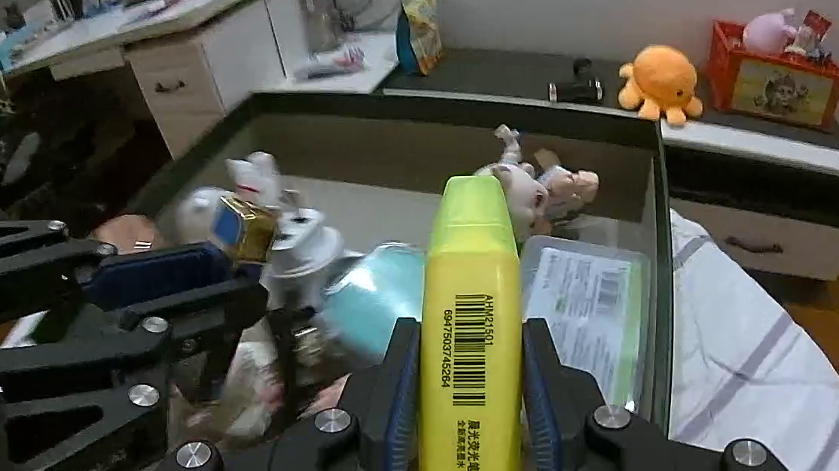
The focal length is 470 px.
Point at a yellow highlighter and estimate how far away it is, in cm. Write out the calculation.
Position in the image: (474, 341)
Opposite edges: (420, 357), (521, 359)
Span in the image = sqrt((521 - 420)^2 + (359 - 357)^2) = 101 px
Real span ≈ 2.3 cm
Depth = focal length * real span / span in the image = 470 * 2.3 / 101 = 10.7 cm
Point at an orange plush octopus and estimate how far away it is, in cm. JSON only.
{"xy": [662, 82], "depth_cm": 86.1}
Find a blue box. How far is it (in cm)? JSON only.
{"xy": [240, 229], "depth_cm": 15.0}
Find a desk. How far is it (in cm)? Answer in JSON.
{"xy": [176, 41], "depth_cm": 82.5}
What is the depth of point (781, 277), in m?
1.04
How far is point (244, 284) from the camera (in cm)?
13.6
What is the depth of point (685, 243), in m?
0.24
